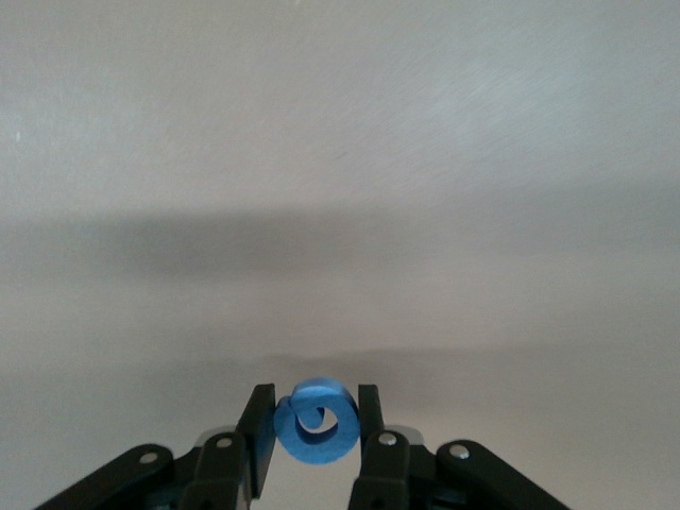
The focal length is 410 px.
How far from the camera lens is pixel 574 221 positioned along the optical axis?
181mm

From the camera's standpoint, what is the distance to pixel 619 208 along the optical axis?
180 mm

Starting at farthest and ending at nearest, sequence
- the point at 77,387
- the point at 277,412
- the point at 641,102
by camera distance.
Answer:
1. the point at 77,387
2. the point at 641,102
3. the point at 277,412

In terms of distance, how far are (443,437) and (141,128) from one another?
0.654ft

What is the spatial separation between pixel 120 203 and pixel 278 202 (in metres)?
0.070

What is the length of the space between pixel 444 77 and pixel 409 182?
4.5cm

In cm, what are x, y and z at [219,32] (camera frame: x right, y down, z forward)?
(-5.0, -9.2, 16.7)

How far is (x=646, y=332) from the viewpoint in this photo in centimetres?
19.1

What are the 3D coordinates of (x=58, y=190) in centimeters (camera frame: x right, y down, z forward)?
(-12.5, -2.9, 18.0)

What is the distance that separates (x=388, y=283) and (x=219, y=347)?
85mm

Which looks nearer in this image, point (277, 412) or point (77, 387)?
point (277, 412)

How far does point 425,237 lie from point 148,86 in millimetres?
134

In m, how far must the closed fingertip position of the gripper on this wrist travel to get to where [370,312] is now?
0.049

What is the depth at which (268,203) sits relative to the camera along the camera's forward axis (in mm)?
180

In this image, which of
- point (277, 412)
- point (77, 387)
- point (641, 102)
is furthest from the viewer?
point (77, 387)

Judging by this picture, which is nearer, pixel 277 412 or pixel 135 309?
pixel 277 412

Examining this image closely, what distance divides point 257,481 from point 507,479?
7.3 cm

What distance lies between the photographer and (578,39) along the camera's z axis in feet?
0.548

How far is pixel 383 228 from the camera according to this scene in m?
0.182

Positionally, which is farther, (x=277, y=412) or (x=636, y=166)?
(x=636, y=166)

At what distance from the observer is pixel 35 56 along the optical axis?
0.169m

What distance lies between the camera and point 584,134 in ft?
0.571

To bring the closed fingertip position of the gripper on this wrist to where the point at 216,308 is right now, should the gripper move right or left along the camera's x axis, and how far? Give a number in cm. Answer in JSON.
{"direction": "left", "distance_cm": 4.7}

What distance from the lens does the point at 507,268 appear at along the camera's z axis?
185 mm

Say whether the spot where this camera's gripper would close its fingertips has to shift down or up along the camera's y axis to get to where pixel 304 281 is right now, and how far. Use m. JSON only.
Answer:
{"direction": "up", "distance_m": 0.049}

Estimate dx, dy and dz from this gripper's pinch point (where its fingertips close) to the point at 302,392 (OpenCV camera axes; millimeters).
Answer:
(-4, -11, -16)

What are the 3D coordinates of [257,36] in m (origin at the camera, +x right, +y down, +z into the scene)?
(-0.035, -0.090, 0.167)
